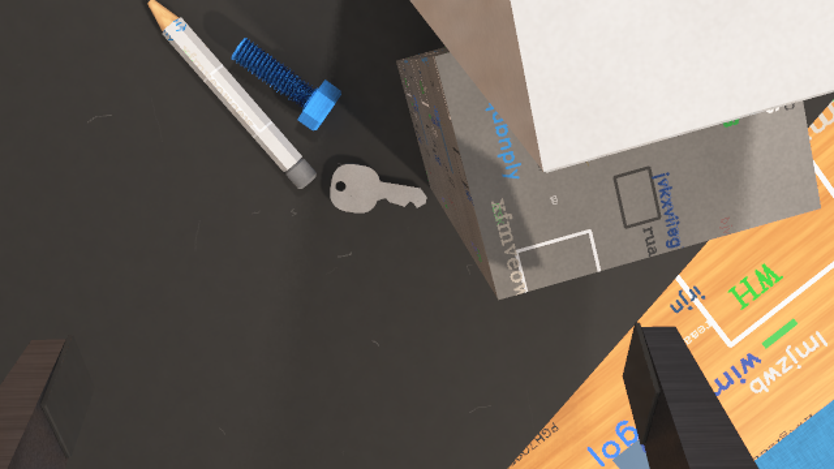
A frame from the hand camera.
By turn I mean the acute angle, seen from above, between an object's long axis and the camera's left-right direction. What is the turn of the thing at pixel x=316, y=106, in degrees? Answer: ~36°
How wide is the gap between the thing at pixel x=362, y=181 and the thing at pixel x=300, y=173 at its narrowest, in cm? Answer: ~0.6 centimetres
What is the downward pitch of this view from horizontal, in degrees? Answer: ~78°
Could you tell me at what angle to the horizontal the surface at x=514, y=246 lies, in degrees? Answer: ~0°
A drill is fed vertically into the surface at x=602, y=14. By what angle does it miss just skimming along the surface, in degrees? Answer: ~77°
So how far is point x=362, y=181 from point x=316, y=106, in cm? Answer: ~3.6 centimetres
